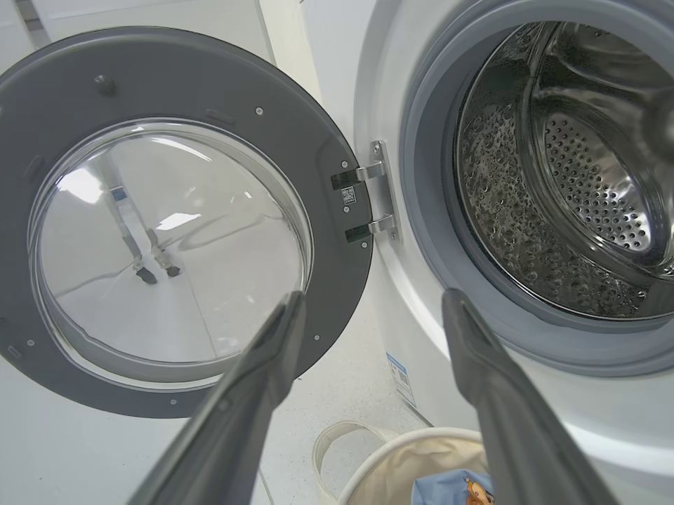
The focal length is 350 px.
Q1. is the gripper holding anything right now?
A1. no, the gripper is open and empty.

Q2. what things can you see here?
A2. washing machine with an open door, basket, blue cloth, gripper fingers

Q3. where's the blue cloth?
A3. in the cream basket

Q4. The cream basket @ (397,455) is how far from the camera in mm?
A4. 428 mm.

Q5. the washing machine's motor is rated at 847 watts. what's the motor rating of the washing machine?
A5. 847 watts

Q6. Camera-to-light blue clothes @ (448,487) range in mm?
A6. 337 mm.

